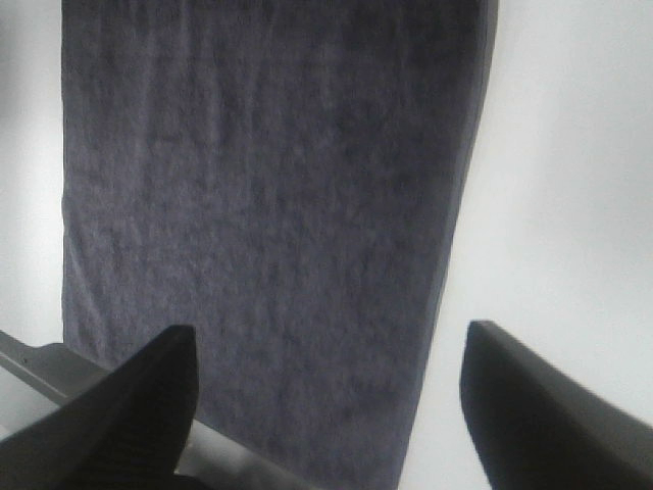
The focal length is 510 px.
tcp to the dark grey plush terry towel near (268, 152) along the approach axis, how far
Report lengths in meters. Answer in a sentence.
For the fingertips to be even with the dark grey plush terry towel near (268, 152), the arm must advance 0.232 m.
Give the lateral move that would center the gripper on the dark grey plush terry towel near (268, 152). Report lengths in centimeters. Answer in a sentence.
Measured left/right from the fingertips, the dark grey plush terry towel near (268, 152) sits 3.3 cm to the left.
